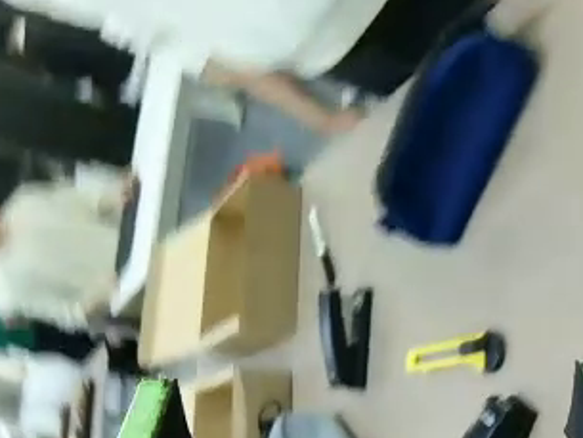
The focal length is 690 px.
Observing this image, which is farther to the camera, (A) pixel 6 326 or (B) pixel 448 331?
(A) pixel 6 326

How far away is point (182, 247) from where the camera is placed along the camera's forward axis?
1.249 metres

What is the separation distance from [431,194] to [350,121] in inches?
16.21

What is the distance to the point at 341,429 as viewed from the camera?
78.8cm

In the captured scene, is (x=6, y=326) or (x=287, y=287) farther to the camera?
(x=6, y=326)

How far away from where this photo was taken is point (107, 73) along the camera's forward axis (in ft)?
15.692

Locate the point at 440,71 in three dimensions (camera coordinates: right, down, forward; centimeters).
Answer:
(13.2, -13.1, 60.1)

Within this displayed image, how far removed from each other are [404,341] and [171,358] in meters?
0.572

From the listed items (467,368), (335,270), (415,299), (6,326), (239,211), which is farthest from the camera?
(6,326)

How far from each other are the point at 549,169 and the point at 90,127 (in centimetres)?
612.6

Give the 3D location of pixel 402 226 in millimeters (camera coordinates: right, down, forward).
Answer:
(105, 7, 658)

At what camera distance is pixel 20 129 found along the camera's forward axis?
20.224 feet

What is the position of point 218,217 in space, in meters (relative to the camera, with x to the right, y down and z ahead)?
(-0.124, -0.003, 1.183)

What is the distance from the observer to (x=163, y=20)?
2.848 feet

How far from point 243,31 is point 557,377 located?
578 millimetres

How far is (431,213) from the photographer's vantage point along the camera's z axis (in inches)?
25.82

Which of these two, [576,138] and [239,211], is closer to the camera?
[576,138]

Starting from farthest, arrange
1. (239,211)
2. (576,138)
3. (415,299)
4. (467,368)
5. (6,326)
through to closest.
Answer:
(6,326) → (239,211) → (415,299) → (467,368) → (576,138)

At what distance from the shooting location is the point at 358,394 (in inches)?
31.04

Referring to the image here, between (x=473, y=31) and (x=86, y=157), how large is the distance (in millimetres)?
6084

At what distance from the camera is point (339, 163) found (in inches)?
38.17

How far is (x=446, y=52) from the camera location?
59.9 centimetres

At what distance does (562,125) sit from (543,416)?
0.245 meters
